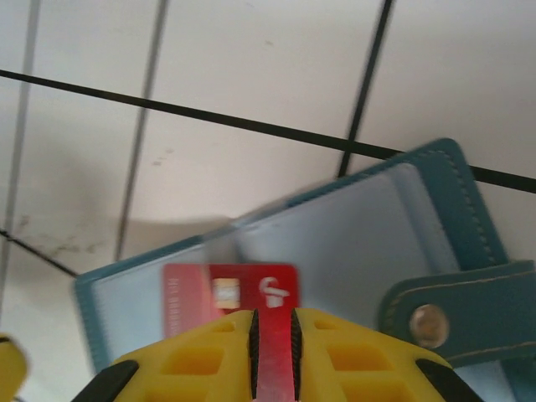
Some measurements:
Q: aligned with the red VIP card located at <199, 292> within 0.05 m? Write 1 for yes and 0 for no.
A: 1
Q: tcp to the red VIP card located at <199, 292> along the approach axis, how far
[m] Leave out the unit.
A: 0.031
